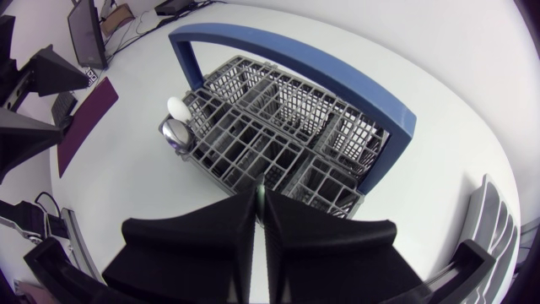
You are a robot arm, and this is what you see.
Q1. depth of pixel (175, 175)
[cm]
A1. 30.5 cm

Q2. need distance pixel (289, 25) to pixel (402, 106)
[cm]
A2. 53.1 cm

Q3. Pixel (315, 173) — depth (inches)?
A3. 5.9 in

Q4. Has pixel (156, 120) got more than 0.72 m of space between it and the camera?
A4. nope

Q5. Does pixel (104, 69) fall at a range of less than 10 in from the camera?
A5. nope

